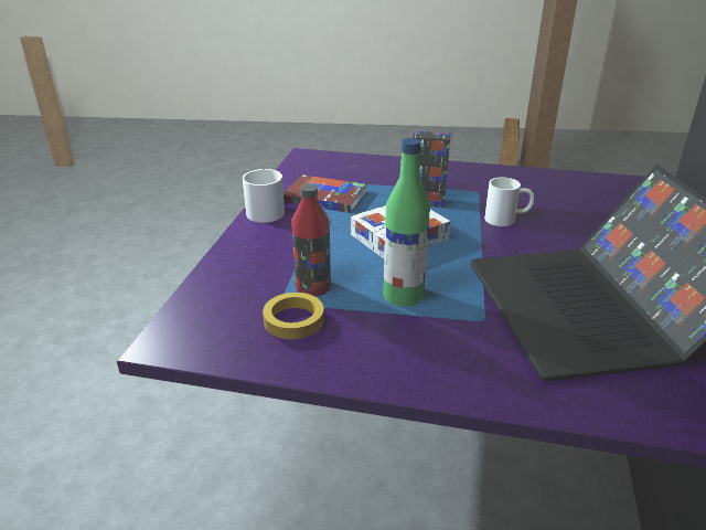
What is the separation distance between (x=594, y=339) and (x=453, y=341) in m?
0.230

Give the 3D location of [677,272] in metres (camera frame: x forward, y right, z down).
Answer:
(1.047, 0.555, 0.012)

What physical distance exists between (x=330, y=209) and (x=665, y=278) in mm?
725

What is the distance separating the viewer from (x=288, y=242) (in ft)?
4.326

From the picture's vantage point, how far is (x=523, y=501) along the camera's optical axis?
5.314 feet

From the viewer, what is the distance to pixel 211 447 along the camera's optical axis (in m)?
1.778

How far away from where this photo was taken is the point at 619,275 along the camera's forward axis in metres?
1.149

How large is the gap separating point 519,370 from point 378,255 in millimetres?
410

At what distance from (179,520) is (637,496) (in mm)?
1197

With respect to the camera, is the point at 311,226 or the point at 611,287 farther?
the point at 611,287

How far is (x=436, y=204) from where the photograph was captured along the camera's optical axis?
1456 millimetres

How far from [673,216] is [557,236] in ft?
0.880

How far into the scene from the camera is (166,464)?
1728mm

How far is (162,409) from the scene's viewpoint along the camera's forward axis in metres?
1.909

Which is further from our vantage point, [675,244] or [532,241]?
[532,241]

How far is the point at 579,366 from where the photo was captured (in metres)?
0.961

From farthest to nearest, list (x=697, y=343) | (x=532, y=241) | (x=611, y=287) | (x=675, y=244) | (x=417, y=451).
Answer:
(x=417, y=451) > (x=532, y=241) > (x=611, y=287) > (x=675, y=244) > (x=697, y=343)

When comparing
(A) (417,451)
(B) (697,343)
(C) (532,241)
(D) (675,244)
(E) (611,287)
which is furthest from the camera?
(A) (417,451)

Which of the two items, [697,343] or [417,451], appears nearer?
[697,343]

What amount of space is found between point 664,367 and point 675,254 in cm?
21.4

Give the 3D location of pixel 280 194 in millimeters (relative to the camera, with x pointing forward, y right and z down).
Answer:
(1389, -164, -159)

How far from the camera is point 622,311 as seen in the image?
1.080 meters

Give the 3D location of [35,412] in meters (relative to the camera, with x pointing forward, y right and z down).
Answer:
(1.898, -0.982, 0.456)
